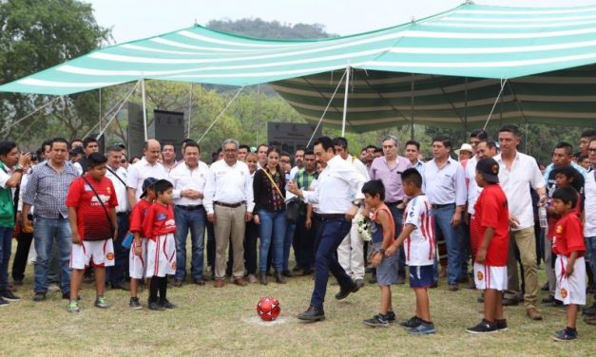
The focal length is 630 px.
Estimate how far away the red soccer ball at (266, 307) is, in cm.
567.6
